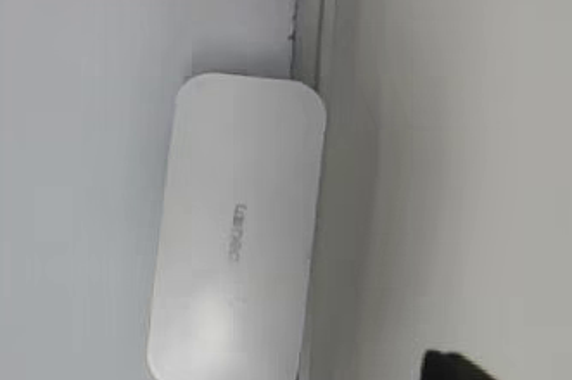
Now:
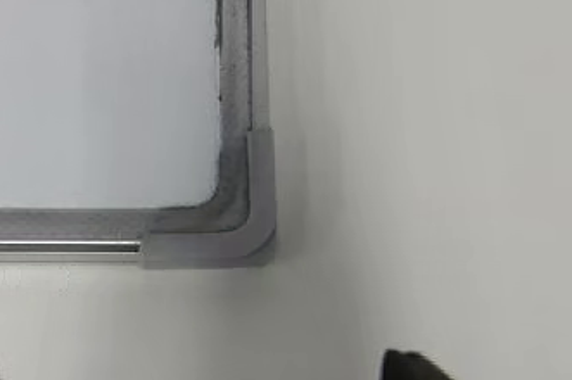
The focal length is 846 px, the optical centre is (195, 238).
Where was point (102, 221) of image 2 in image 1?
out of view
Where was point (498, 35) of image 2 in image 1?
out of view
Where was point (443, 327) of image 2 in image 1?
out of view
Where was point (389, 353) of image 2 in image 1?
on the gripper
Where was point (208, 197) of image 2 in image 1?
out of view
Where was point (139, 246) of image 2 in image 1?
out of view
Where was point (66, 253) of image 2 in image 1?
out of view
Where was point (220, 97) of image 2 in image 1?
out of view
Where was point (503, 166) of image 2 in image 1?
out of view
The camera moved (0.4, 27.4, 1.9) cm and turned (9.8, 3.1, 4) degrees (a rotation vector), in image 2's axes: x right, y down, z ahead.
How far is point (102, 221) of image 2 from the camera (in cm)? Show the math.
Same point in image 1: out of view, so can't triangulate
Depth ≈ 29.0 cm
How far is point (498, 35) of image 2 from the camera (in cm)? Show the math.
Same point in image 1: out of view, so can't triangulate
Depth ≈ 32.0 cm
